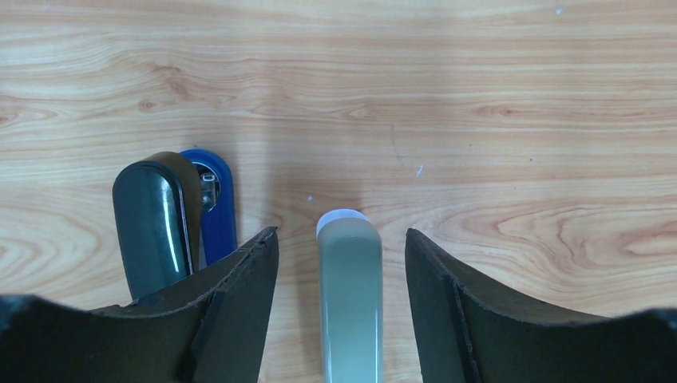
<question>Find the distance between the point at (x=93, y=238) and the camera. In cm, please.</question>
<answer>Approx. 18.8 cm</answer>
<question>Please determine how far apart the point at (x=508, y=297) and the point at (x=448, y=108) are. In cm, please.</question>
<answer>Approx. 14.2 cm</answer>
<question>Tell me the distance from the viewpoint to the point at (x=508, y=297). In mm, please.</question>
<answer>Approx. 80 mm</answer>
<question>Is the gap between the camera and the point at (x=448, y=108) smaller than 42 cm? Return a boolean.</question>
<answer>True</answer>
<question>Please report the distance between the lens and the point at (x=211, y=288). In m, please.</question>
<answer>Approx. 0.083 m</answer>
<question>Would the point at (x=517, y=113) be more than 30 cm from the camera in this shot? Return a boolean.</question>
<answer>False</answer>
